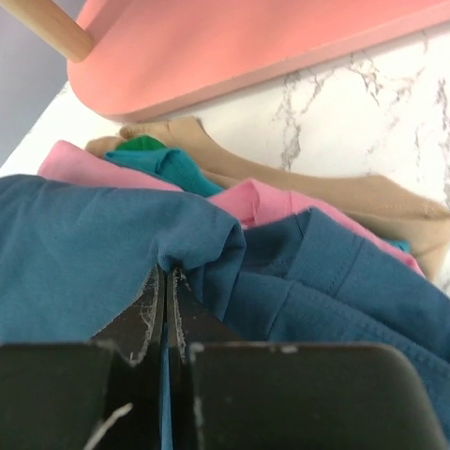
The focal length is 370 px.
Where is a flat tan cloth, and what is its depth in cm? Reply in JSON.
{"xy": [342, 192], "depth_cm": 22.1}
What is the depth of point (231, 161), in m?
0.27
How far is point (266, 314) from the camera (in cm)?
12.6
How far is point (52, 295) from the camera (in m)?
0.17
